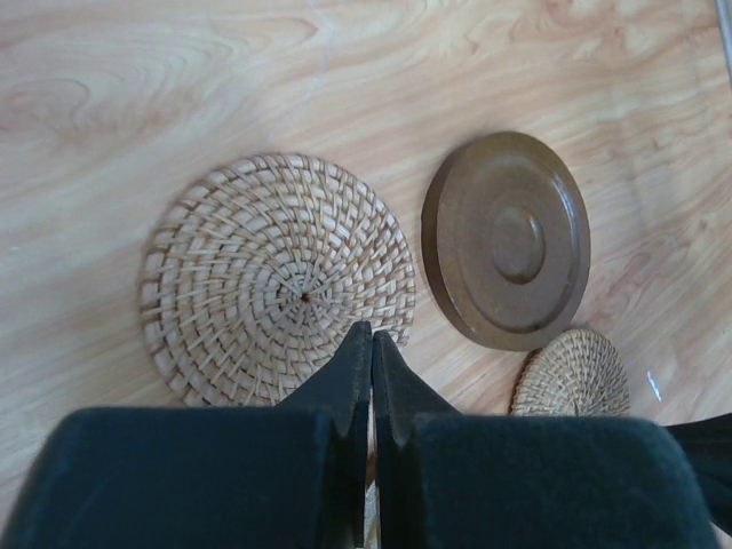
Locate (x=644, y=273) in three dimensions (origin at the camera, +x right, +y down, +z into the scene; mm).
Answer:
(182, -3, 296)

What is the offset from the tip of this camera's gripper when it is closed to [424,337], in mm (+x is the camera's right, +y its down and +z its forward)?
(24, 9, 54)

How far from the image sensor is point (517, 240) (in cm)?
22.5

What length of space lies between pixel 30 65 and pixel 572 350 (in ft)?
0.89

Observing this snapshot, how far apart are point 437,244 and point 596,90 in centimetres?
16.8

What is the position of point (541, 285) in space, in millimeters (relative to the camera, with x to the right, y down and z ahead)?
(88, 4, 232)

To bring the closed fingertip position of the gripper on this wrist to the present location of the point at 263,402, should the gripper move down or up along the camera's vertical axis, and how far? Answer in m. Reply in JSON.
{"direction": "down", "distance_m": 0.026}

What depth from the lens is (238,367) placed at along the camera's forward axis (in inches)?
6.19

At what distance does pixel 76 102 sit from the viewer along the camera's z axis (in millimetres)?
138

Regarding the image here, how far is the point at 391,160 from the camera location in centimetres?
19.6

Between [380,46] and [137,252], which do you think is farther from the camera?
[380,46]

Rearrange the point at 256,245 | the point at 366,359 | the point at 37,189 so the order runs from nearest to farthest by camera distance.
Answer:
the point at 366,359, the point at 37,189, the point at 256,245

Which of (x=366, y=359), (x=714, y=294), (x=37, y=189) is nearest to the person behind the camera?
(x=366, y=359)

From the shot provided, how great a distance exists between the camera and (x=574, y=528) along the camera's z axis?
0.095ft

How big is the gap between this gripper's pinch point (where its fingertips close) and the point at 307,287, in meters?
0.04

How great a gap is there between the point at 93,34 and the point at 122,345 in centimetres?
10.0

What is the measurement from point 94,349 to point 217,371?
39mm

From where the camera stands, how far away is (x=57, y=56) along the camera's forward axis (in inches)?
5.33

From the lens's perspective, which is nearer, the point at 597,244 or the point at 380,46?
the point at 380,46

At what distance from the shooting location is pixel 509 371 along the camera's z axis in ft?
0.76

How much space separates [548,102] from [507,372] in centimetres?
15.2

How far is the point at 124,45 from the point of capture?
14.4cm

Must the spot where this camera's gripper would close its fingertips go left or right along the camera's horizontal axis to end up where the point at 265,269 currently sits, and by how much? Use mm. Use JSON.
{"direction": "left", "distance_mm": 39}

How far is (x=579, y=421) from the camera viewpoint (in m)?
0.03

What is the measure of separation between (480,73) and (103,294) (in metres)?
0.20

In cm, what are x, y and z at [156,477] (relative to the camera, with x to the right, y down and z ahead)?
(-1.5, 1.4, 3.1)
